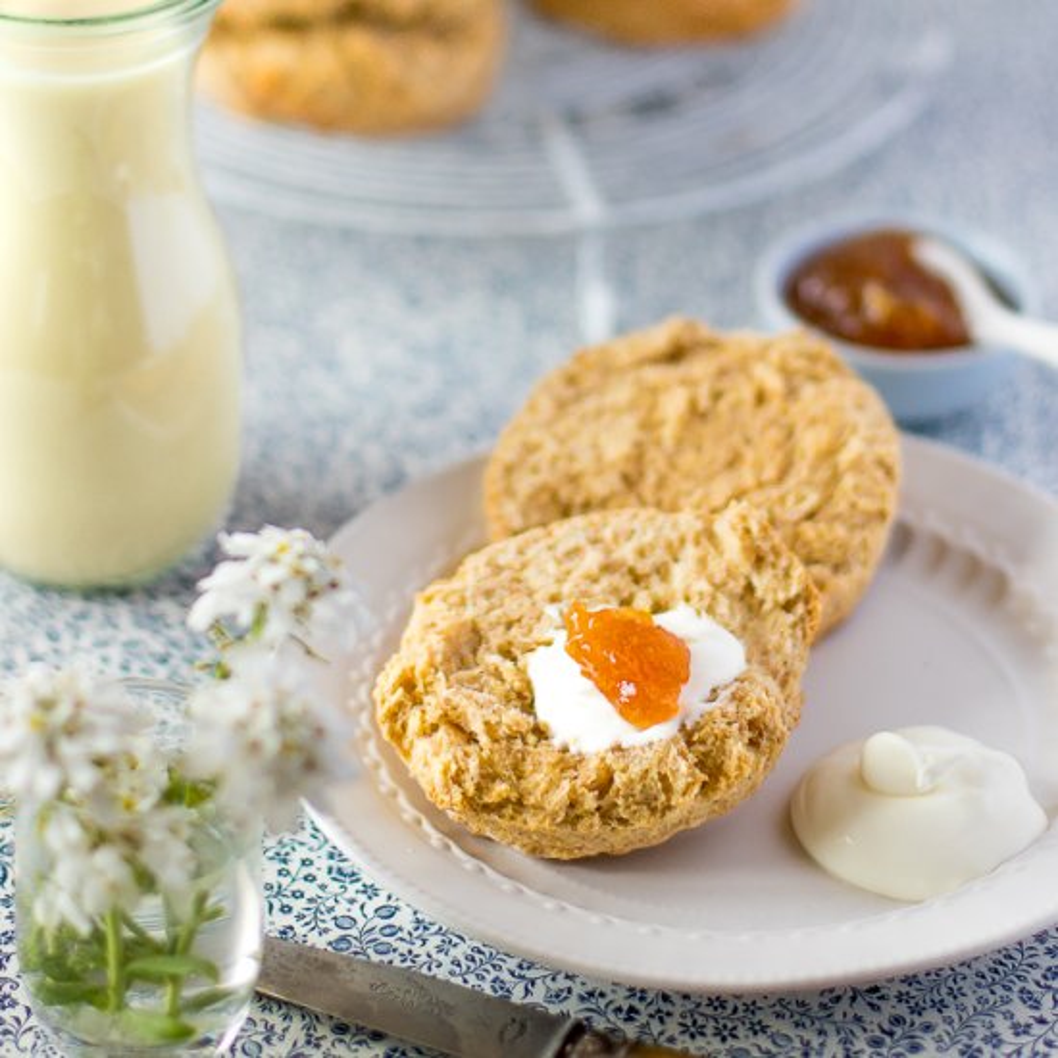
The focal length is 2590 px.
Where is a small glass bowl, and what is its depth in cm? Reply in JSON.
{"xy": [903, 370], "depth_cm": 52.8}
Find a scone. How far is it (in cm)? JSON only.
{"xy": [495, 701], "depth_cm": 40.9}
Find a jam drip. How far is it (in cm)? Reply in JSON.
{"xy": [629, 660], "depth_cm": 40.5}
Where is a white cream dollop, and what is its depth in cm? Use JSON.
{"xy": [914, 812], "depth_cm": 40.5}
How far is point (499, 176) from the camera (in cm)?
61.1
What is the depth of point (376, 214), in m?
0.589
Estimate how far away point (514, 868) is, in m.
0.404
